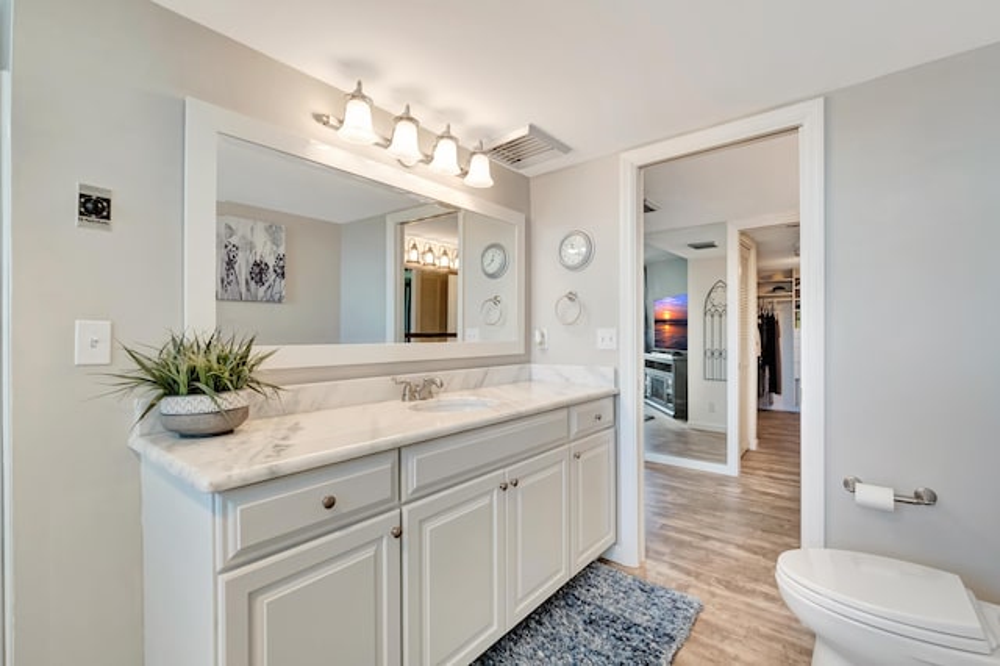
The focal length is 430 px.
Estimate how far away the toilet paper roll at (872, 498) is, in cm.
159.8
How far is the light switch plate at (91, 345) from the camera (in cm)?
113.9
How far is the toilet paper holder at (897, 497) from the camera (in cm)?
156.5
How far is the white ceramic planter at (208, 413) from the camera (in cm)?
111.9
